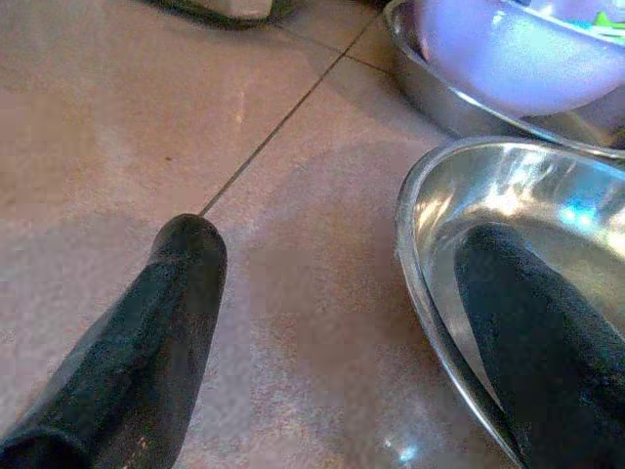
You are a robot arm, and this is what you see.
<question>Where along the depth axis is the spot at pixel 71,256, counting from the camera in mm?</question>
<answer>119 millimeters</answer>
<question>Where along the depth axis is the spot at pixel 363,228, counting from the camera in mm?</question>
<answer>157 millimeters</answer>
<question>Where along the depth axis is the spot at pixel 559,232, counting from the camera in mm?</question>
<answer>170 millimeters</answer>
<question>Where along the depth axis is the spot at pixel 585,51, counting from the camera in mm?</question>
<answer>178 millimeters</answer>
<question>Where along the depth axis is the spot at pixel 440,192, counting from the camera in mm?</question>
<answer>151 millimeters</answer>
<question>Where along the depth axis is the spot at pixel 598,340, counting from the camera in mm?</question>
<answer>60 millimeters</answer>
<question>How far is the spot at pixel 121,65 from where the picture was taken in mm?</question>
<answer>191 millimeters</answer>
